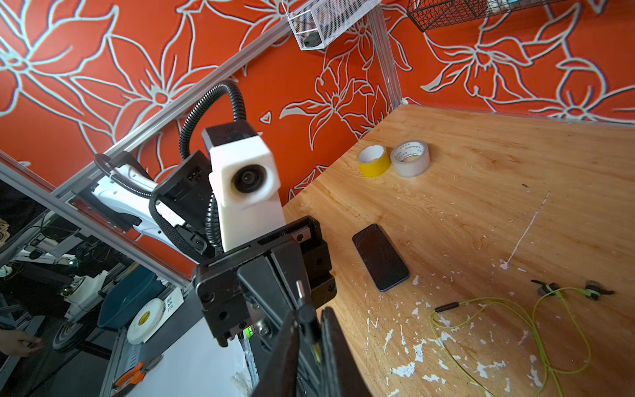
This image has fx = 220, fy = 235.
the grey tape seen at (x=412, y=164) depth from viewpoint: 58 cm.
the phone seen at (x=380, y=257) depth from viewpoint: 48 cm.
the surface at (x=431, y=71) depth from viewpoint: 72 cm.
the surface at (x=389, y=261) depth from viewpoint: 47 cm.
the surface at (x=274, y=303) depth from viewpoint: 13 cm.
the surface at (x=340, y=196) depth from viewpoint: 69 cm.
